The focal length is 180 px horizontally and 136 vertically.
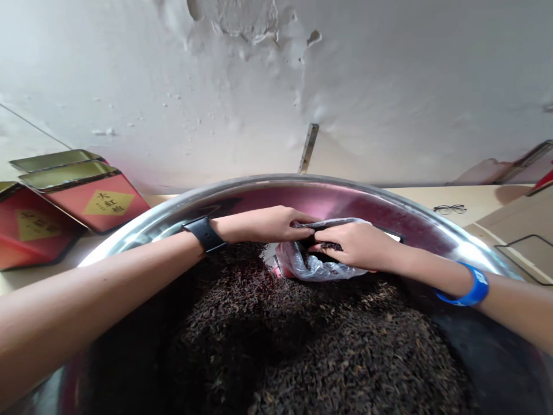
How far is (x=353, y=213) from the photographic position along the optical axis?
1.533 feet

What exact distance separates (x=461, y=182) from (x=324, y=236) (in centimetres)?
111.2

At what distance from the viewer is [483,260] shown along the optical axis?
25.8cm

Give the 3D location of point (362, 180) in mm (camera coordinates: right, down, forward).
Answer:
(372, -153, 747)

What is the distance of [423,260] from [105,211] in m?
0.625

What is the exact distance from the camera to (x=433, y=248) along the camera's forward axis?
336mm

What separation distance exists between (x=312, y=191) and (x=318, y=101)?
32.2 centimetres

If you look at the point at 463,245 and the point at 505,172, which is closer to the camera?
the point at 463,245

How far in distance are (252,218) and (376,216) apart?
1.098ft

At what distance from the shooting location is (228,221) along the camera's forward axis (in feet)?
0.746

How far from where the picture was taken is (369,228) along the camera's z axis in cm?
24.0

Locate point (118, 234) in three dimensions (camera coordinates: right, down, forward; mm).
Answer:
(-216, 50, 271)

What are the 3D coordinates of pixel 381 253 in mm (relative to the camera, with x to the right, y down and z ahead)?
(128, 74, 207)

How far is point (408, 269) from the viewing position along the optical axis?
0.197 metres

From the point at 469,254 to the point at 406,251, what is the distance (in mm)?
177

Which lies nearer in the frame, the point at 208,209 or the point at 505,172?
the point at 208,209

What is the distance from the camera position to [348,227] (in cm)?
23.6

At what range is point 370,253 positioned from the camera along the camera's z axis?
21.1 centimetres

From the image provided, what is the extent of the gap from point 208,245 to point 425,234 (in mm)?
408

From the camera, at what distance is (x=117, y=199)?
0.454 m
